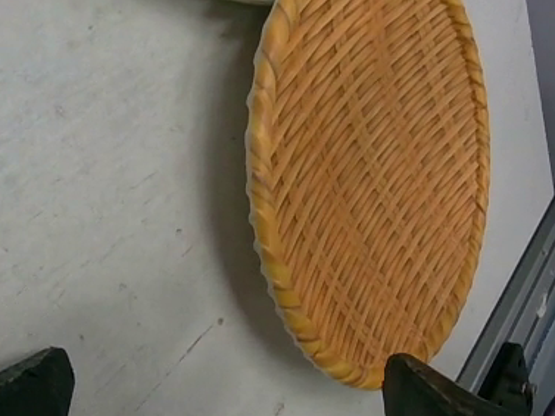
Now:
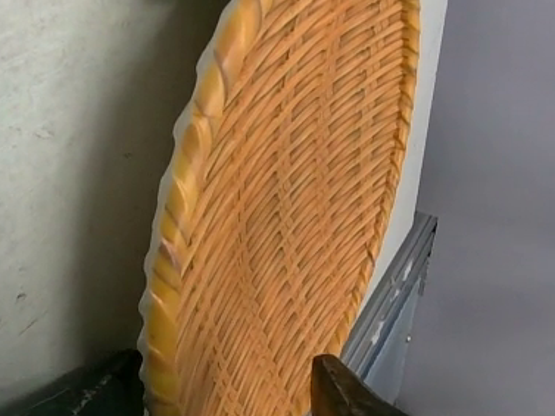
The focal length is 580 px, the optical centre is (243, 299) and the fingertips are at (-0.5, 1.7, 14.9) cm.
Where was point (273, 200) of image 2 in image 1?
[360, 163]
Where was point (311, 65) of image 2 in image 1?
[363, 54]
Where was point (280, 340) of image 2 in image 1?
[400, 280]
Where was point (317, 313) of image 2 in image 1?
[435, 260]
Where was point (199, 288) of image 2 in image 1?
[301, 221]
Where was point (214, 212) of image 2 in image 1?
[300, 165]
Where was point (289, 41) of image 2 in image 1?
[333, 39]
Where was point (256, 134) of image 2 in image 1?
[326, 110]
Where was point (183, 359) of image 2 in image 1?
[297, 272]
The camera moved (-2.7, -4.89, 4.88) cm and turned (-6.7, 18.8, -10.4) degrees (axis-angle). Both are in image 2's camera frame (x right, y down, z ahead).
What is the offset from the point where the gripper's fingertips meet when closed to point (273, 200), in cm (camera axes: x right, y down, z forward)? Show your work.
Same point in image 1: (360, 163)
Lens distortion: small
With the camera's turn undone = (360, 163) rotated by (6.7, -18.8, 10.4) degrees = (199, 99)
Parallax in y = 99 - 200 = -101 px
Pixels from centre = 99 - 299 = -200 px
Depth = (focal length * move down - pixels from centre * move ahead) / parallax = (580 * (-4.89) - (-200) * 4.88) / (-101) = (-2836.2 - (-976)) / (-101) = -1860.2 / (-101) = 18.4 cm
Right of the camera = (x - centre x) * depth / focal length = (273 - 243) * 18.4 / 580 = 1.0 cm
Down from the camera = (y - centre y) * depth / focal length = (200 - 299) * 18.4 / 580 = -3.1 cm
Offset = (right, down, depth) - fingertips = (1.0, -3.1, 18.4) - (-0.5, 1.7, 14.9) = (1.5, -4.8, 3.5) cm
Is that point where the fingertips would close? no
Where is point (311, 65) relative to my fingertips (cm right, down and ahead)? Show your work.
Same point in image 1: (363, 54)
Lens distortion: small
With the camera's turn undone = (363, 54) rotated by (6.7, -18.8, 10.4) degrees = (223, -13)
Parallax in x = 223 - 311 = -88 px
Pixels from centre = 223 - 243 = -20 px
Depth = (focal length * move right - pixels from centre * move ahead) / parallax = (580 * (-2.7) - (-20) * 4.88) / (-88) = (-1566 - (-97.6)) / (-88) = -1468.4 / (-88) = 16.7 cm
Right of the camera = (x - centre x) * depth / focal length = (311 - 243) * 16.7 / 580 = 2.0 cm
Down from the camera = (y - centre y) * depth / focal length = (65 - 299) * 16.7 / 580 = -6.7 cm
Offset = (right, down, depth) - fingertips = (2.0, -6.7, 16.7) - (-0.5, 1.7, 14.9) = (2.5, -8.4, 1.8) cm
Is that point where the fingertips would close? no
